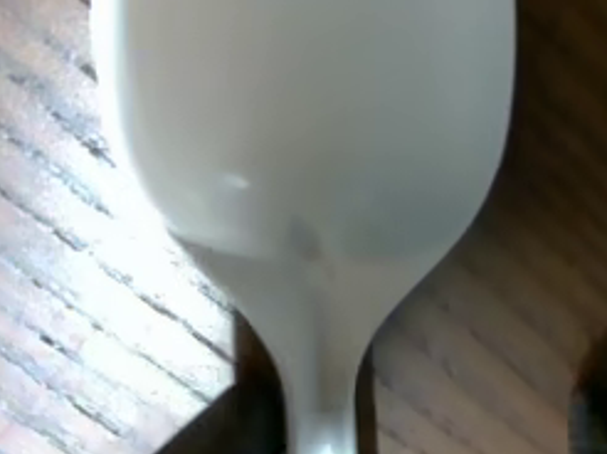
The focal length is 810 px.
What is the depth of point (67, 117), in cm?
7.8
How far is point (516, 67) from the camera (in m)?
0.076
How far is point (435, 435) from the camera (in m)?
0.097
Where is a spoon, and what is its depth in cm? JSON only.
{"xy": [307, 16], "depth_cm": 7.0}
